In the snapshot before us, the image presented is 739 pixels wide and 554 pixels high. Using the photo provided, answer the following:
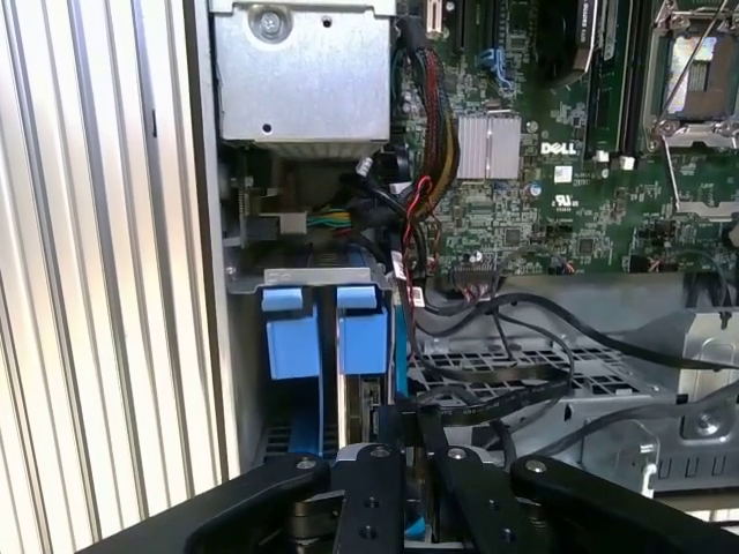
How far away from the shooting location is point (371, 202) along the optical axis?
10.63 inches

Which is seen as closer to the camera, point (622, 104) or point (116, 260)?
point (622, 104)

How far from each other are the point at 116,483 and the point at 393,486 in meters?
0.350

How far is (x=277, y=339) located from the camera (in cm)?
19.4

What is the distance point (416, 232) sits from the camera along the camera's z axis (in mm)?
284

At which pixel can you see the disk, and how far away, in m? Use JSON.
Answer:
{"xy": [370, 401], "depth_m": 0.209}

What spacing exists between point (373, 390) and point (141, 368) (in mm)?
216

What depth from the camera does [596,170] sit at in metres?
0.334

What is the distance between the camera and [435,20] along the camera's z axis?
11.34 inches

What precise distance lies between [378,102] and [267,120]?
0.041 meters

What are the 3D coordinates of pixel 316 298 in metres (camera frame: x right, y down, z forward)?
(-0.023, 0.007, 0.203)

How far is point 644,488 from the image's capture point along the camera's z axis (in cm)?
22.1

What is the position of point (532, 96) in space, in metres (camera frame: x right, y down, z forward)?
(0.115, -0.131, 0.318)

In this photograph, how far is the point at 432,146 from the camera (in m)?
0.254

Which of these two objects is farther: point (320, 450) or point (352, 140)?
point (320, 450)

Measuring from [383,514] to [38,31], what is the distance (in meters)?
0.362

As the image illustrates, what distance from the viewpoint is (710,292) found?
0.371m

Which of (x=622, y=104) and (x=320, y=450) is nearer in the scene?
(x=320, y=450)
